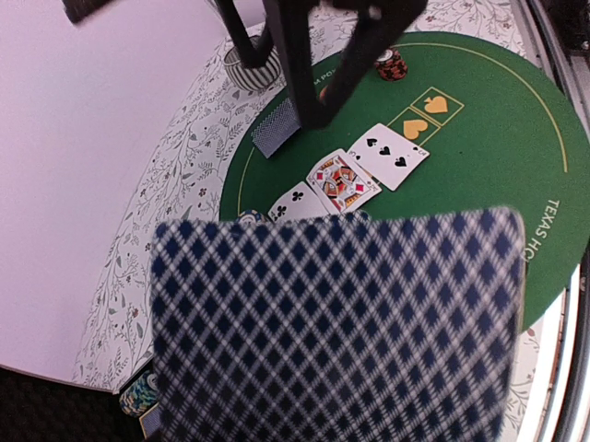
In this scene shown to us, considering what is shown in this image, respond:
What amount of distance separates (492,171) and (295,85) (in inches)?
10.18

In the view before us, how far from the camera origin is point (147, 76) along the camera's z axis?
608 millimetres

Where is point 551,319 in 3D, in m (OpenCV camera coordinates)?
(0.221, 0.088, 0.195)

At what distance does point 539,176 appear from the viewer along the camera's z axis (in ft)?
0.802

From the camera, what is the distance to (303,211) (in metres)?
0.368

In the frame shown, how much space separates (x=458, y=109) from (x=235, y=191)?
31.9cm

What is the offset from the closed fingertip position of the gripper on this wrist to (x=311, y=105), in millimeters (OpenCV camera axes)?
(7, -98, 30)

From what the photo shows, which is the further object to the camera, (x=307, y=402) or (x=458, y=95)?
(x=458, y=95)

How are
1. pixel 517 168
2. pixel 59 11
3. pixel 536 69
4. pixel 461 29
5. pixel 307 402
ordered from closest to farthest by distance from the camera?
pixel 307 402 → pixel 517 168 → pixel 536 69 → pixel 461 29 → pixel 59 11

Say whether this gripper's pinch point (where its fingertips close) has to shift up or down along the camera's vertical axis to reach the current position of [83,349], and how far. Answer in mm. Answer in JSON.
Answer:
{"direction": "down", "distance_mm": 214}

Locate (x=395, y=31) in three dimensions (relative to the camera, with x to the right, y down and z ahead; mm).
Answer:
(40, -73, 105)

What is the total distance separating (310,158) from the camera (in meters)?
0.402

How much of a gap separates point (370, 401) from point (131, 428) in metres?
0.435

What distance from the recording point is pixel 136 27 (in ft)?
1.832

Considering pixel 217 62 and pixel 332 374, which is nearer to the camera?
pixel 332 374

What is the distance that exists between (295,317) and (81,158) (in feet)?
2.084

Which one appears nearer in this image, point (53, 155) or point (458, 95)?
point (458, 95)

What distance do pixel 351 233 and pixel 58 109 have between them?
0.644 m

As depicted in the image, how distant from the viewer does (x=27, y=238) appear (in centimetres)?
42.9

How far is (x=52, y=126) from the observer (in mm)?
451

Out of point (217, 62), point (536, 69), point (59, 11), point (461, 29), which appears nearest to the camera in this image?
point (536, 69)

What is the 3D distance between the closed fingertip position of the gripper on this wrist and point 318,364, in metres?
0.058

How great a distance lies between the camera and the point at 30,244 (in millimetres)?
435

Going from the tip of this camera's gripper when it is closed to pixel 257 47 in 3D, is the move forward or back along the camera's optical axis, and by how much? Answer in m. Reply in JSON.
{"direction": "forward", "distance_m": 0.095}

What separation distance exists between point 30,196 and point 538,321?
2.404ft

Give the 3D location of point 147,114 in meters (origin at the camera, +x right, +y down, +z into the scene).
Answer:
(-0.324, -0.228, 0.623)

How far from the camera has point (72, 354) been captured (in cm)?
49.5
